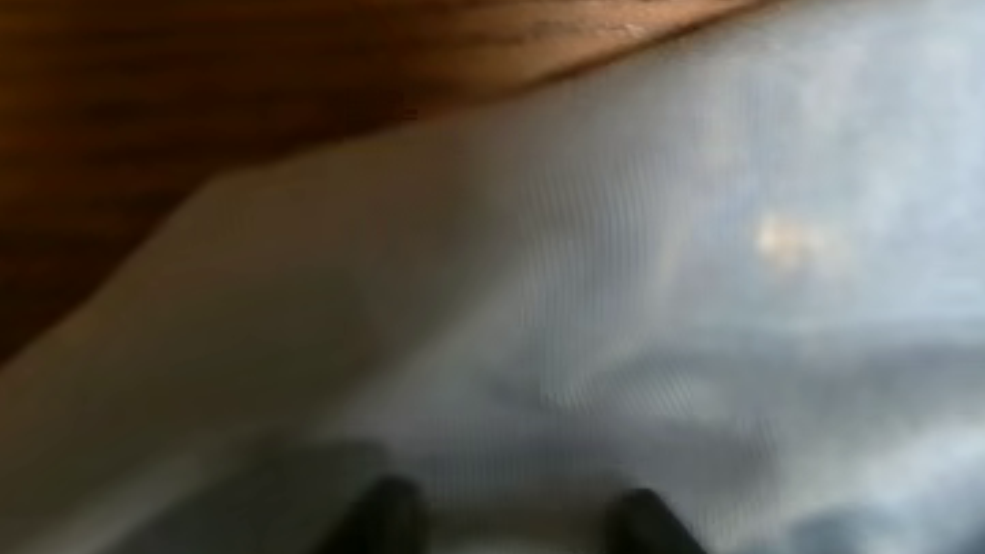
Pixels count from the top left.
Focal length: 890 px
1. As viewed from the wrist camera, by how much is the cloth at (904, 274) above or below the gripper's line? Reply in plain English.
Nudge it 1.7 cm up.
2. From the fingertips, how far forward (along the gripper axis) is the cloth at (904, 274)? Reply in plain English.
Close to 2.4 cm.
3. Relative to the TCP, is the cloth at (904, 274) off to the right?
Yes.
